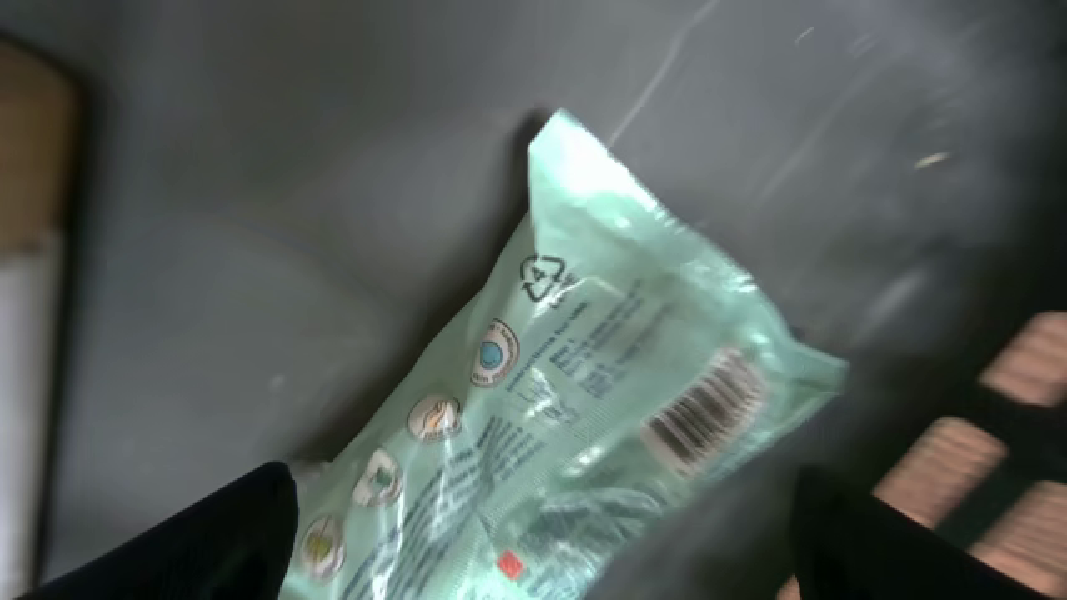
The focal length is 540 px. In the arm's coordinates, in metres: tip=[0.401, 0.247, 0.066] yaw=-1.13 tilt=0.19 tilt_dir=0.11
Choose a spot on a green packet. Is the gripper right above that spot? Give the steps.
Green packet: at (617, 374)
Where the gripper would land: (525, 433)
Error right in the picture ≈ 0.019 m
Error up in the picture ≈ 0.013 m
Picture right, in the arm's axes = (cos(yaw), sin(yaw)) = (cos(-1.13), sin(-1.13)) = (0.427, -0.904)
Picture up, in the arm's axes = (-sin(yaw), cos(yaw)) = (0.904, 0.427)
Move = error right × picture right + error up × picture up = 0.019 × (0.427, -0.904) + 0.013 × (0.904, 0.427) = (0.020, -0.012) m
Target = tip + move = (0.401, 0.247) + (0.020, -0.012) = (0.421, 0.235) m
Distance to move = √(0.020² + (-0.012)²) = 0.023 m
Lined up (within 0.02 m)? 0.023 ≥ 0.02, so no
